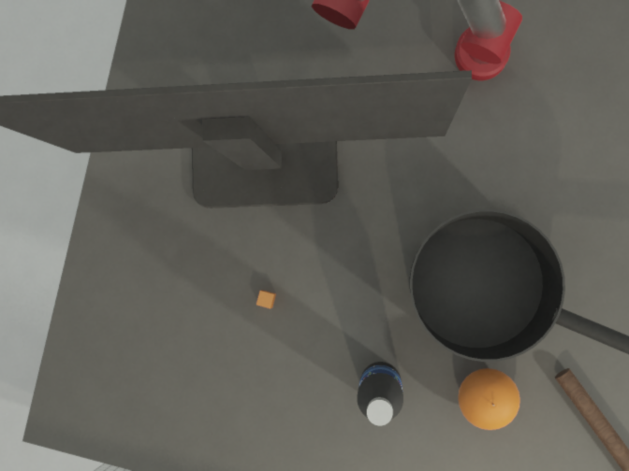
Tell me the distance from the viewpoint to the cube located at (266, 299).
111 cm
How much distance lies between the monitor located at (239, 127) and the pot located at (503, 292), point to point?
48 cm
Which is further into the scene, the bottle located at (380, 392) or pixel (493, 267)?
pixel (493, 267)
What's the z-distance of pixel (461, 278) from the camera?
110 cm
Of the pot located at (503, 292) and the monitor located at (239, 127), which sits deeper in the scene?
the pot
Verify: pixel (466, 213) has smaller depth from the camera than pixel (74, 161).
yes
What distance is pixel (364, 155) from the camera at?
113 cm
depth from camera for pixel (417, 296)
111 cm
